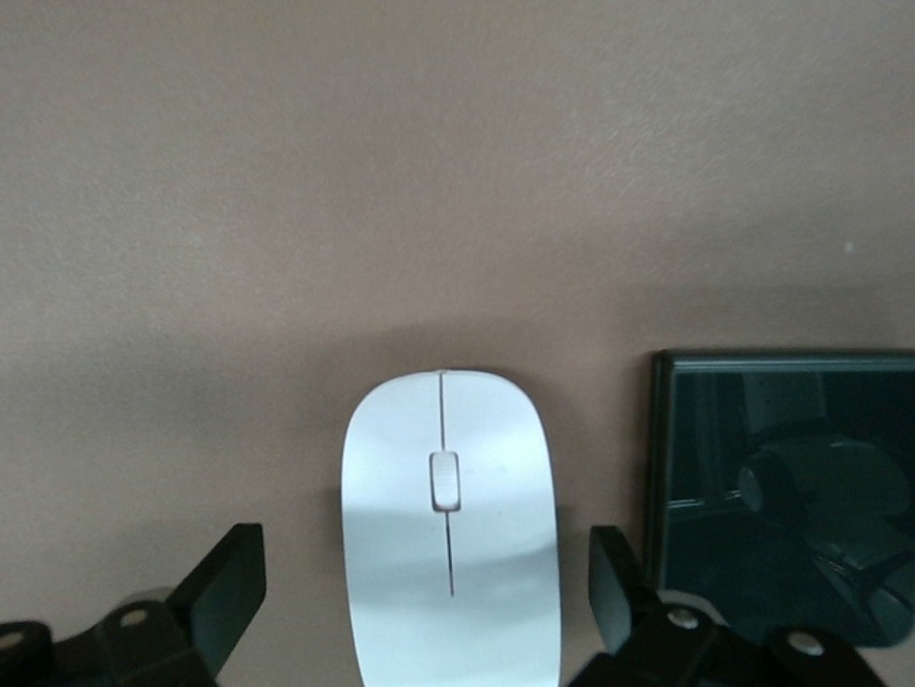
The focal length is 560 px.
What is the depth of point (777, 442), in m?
0.145
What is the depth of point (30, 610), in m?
0.174
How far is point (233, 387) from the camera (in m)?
0.160
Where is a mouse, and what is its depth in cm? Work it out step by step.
Position in the image: (446, 480)
Edge pixels: (344, 534), (555, 526)
Apparent span = sqrt((555 - 344)^2 + (534 - 526)^2) = 211 px
True span: about 5.4 cm
Distance from the camera = focal length * true span / apparent span = 560 * 5.4 / 211 = 14.3 cm
